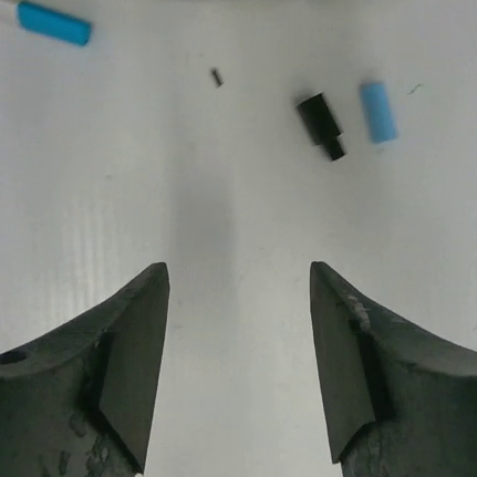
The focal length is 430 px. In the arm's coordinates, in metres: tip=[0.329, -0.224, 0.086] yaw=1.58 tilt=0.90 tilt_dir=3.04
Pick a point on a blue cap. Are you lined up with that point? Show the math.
Blue cap: pixel (37, 18)
Going straight down, the gripper lands at: (219, 256)
Gap right in the image ≈ -0.084 m
Gap up in the image ≈ 0.112 m
Image right, in the arm's axes = (cos(yaw), sin(yaw)) = (cos(1.58), sin(1.58)) = (-0.009, 1.000)
Image up, in the arm's axes = (-sin(yaw), cos(yaw)) = (-1.000, -0.009)
Move = gap right × image right + gap up × image up = -0.084 × (-0.009, 1.000) + 0.112 × (-1.000, -0.009) = (-0.111, -0.085) m
New position = tip + move = (0.329, -0.224) + (-0.111, -0.085) = (0.218, -0.309) m
Distance to move = √((-0.111)² + (-0.085)²) = 0.140 m
Lined up (within 0.02 m)? 0.140 ≥ 0.02, so no
